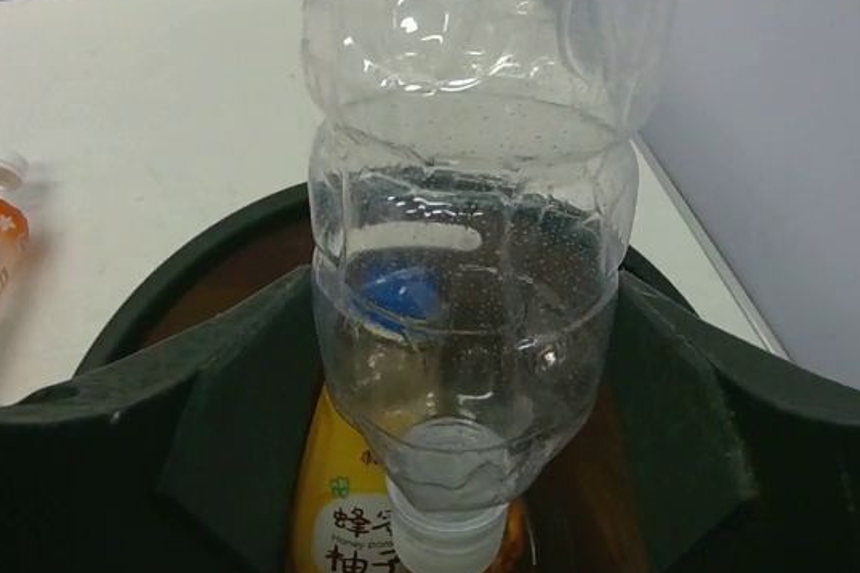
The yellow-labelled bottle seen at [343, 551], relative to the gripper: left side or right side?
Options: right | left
left
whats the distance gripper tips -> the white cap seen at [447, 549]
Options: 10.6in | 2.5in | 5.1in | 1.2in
2.5in
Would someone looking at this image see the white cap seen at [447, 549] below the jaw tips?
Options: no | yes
yes
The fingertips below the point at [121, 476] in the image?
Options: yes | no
no
